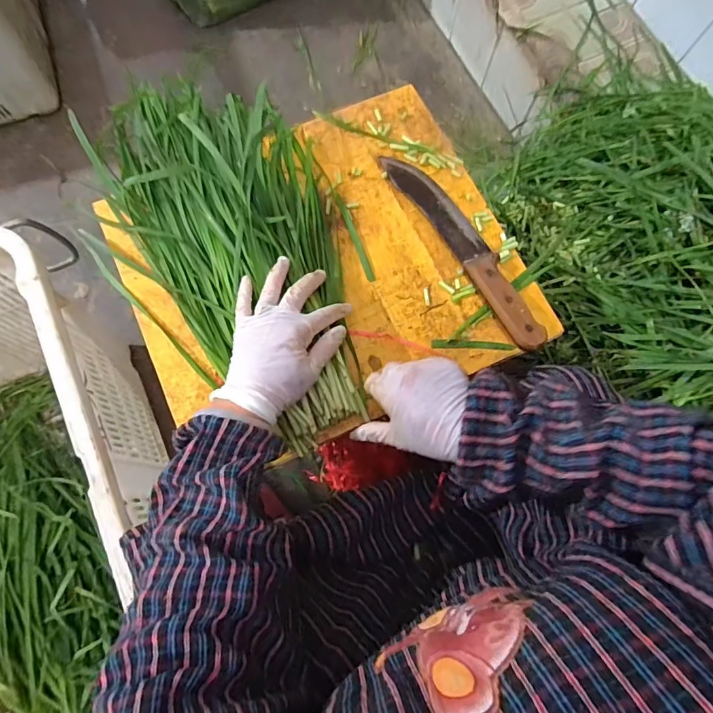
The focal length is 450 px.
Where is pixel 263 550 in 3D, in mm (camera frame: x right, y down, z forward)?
(-70, 145, 337)

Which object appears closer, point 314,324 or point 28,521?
point 314,324

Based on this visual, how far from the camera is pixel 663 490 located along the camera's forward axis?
0.290 metres

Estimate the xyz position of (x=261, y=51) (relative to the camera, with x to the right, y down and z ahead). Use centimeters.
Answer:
(-22.6, -72.6, 107.4)

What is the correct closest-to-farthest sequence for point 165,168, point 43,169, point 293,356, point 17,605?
point 293,356 < point 165,168 < point 17,605 < point 43,169

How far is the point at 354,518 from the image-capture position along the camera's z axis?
1.487 ft

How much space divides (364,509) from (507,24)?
3.261 feet

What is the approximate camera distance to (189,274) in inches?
18.75

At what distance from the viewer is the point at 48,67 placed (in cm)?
101.5

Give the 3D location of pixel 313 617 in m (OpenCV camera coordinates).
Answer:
(-0.037, 0.222, 0.384)

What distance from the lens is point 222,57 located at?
1055mm

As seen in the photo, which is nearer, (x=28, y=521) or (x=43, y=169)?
(x=28, y=521)

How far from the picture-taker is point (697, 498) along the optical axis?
0.907 ft

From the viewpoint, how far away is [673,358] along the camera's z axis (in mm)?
568

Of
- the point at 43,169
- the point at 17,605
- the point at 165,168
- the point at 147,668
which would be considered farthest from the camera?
the point at 43,169

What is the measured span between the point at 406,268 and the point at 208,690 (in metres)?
0.407

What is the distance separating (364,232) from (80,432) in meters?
0.382

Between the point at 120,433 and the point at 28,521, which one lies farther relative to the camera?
the point at 28,521

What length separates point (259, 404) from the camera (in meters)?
0.375

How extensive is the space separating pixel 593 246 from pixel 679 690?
0.627 meters

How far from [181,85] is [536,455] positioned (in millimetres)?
602

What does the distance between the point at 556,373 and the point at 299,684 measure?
0.349m

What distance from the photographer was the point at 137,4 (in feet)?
3.688
